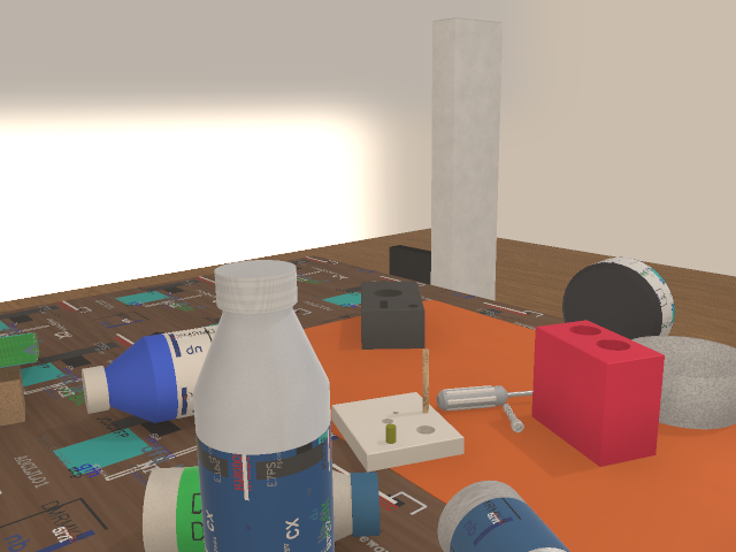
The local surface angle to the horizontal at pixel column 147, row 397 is 86°.
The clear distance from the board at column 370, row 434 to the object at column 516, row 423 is 0.043 metres.
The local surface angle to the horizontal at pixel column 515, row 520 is 1°.
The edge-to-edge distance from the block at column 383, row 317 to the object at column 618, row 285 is 0.118 metres.
